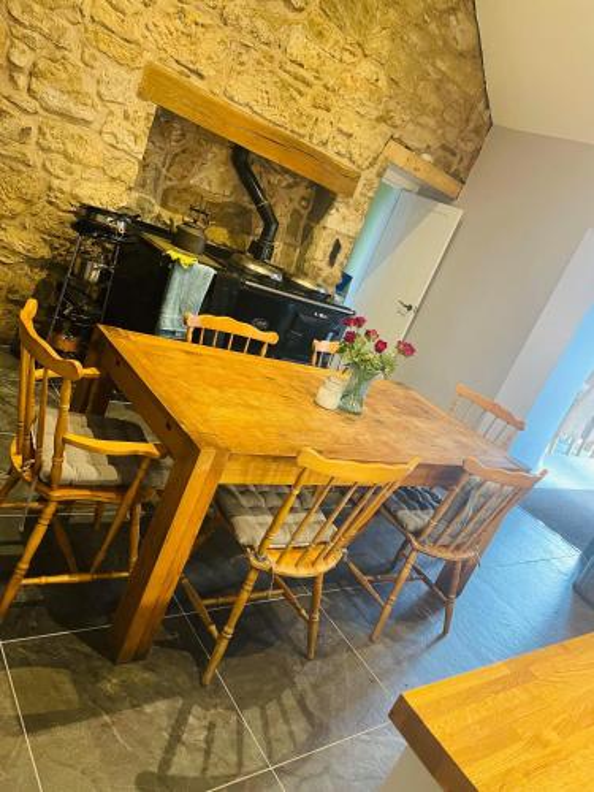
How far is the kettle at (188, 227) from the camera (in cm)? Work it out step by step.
Endpoints: (194, 206), (186, 252)
Real span ≈ 29.5 cm
Apparent span = √((194 − 186)² + (252 − 206)²) = 47 px
Focal length ≈ 540 px
Distance from the camera = focal length × real span / apparent span = 540 × 29.5 / 47 = 338.9 cm
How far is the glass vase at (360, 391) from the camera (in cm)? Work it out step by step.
Endpoints: (364, 370), (348, 413)
Real span ≈ 19.1 cm
Apparent span = √((364 − 348)² + (413 − 370)²) = 46 px
Distance from the camera = focal length × real span / apparent span = 540 × 19.1 / 46 = 224.2 cm
